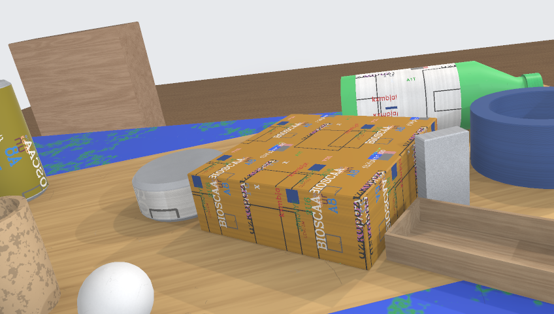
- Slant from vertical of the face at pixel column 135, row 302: 13°
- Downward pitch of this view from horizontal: 21°
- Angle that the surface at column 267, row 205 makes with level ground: 90°
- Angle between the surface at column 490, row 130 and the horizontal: 90°
